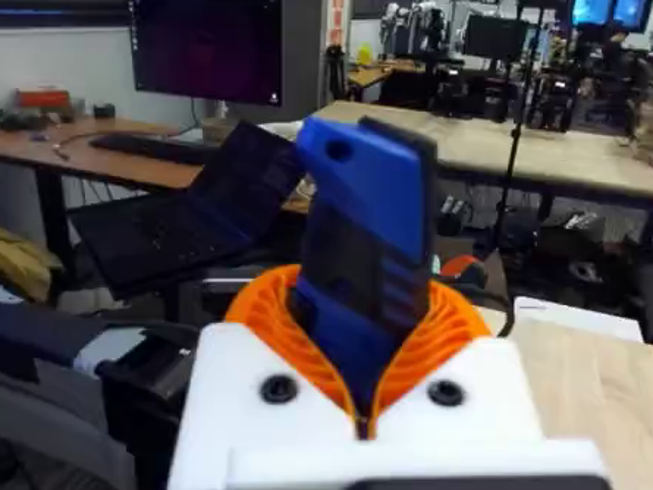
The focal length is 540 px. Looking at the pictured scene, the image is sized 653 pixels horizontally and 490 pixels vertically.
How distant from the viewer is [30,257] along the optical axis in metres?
1.672

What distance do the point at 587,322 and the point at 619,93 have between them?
199.97 inches

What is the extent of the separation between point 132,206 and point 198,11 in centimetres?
105.1

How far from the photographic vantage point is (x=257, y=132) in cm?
108.8

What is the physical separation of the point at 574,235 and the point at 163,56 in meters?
1.983

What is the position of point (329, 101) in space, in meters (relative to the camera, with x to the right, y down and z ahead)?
(0.021, -0.903, 3.374)

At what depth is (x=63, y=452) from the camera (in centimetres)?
39.8

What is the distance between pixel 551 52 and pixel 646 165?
346.0cm

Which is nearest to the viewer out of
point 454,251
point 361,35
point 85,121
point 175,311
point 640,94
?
point 175,311

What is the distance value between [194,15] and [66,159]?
0.649m

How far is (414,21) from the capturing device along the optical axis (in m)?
4.590

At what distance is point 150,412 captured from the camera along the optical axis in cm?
34.7

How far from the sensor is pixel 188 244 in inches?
36.62

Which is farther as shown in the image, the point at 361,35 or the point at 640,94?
the point at 361,35

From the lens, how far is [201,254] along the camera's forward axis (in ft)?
2.939

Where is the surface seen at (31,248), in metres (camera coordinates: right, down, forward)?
(-0.916, 0.011, 1.713)

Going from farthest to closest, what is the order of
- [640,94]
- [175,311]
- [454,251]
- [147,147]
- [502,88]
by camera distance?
[502,88], [640,94], [147,147], [454,251], [175,311]

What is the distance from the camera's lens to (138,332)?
0.404 m

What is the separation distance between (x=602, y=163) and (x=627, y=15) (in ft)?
15.218

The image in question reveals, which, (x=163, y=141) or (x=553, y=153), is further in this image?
(x=553, y=153)

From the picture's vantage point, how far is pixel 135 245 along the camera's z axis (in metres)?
0.939

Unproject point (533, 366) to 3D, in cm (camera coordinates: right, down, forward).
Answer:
(29.3, 17.2, 75.0)
